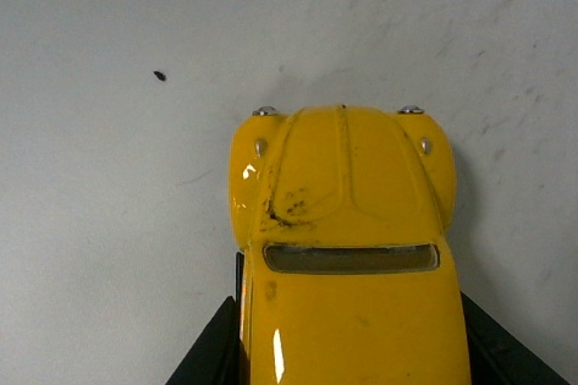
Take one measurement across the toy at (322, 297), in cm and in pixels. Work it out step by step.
True size ≈ 3.7 cm
Opposite edges: (240, 299), (460, 296)
Size in the image = √((460 - 240)² + (299 - 296)²) = 220 px
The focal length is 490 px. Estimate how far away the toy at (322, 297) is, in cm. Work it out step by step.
Depth = focal length × true size / size in the image = 490 × 3.7 / 220 = 8.2 cm
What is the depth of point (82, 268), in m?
0.116
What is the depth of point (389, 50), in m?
0.127
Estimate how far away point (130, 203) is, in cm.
11.9
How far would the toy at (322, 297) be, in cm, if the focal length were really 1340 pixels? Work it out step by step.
Depth = focal length × true size / size in the image = 1340 × 3.7 / 220 = 22.5 cm
